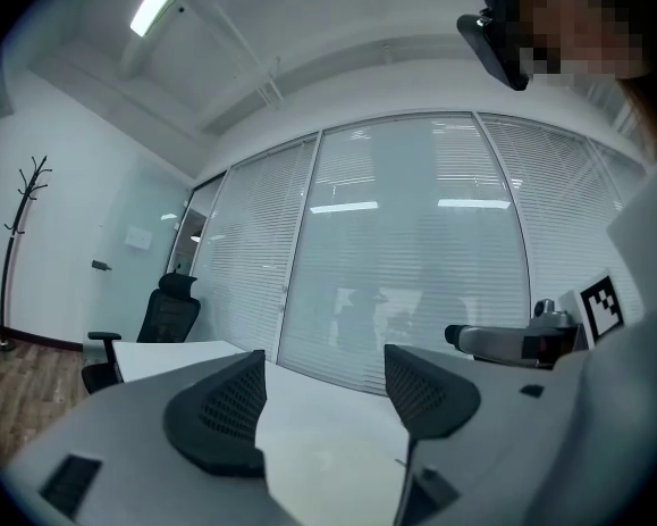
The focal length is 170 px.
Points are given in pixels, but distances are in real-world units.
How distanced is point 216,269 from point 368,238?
1.072 m

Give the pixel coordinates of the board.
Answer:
(331,468)

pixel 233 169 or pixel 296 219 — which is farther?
pixel 233 169

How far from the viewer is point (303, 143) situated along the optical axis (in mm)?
1151

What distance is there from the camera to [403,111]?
83.2 cm

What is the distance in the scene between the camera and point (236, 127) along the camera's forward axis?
1.827 meters

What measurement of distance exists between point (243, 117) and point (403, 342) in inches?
120.94

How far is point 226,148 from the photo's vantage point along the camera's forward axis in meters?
1.696

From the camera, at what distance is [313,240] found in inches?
33.81

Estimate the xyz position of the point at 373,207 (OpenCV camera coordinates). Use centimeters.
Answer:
(21.8, -26.6, 78.2)

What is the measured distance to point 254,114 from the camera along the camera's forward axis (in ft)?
5.681

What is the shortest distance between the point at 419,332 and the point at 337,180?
852 mm

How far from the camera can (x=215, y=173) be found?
1.581 meters

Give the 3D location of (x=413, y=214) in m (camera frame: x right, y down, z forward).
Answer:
(0.378, -0.216, 0.701)

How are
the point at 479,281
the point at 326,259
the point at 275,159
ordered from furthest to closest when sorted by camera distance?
the point at 275,159
the point at 326,259
the point at 479,281

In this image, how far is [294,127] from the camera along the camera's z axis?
1.206 meters

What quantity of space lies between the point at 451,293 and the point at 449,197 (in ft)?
1.399

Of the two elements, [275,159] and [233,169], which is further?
[233,169]
